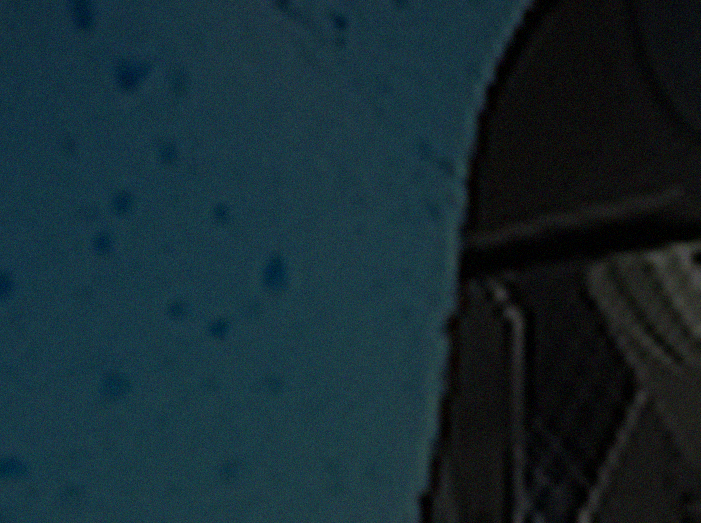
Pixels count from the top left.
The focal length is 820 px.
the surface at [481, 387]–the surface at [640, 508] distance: 53.6 cm
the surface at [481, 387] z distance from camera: 70.3 cm
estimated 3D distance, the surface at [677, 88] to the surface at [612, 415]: 109.2 cm
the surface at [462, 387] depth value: 69.0 cm
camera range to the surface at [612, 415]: 119.7 cm
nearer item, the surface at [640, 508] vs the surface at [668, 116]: The surface at [668, 116]
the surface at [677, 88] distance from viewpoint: 18.0 cm
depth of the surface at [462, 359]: 69.2 cm
